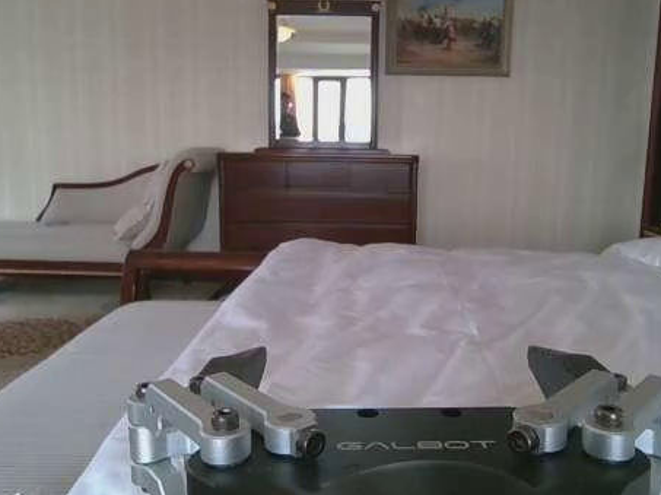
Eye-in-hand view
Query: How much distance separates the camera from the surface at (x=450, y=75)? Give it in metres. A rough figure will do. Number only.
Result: 3.6
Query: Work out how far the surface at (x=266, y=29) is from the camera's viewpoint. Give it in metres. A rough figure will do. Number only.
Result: 3.6
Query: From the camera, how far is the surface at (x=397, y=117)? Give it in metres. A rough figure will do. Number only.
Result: 3.7
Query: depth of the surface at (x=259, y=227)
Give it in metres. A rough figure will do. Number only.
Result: 3.4
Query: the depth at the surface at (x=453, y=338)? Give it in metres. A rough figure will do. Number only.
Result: 1.0
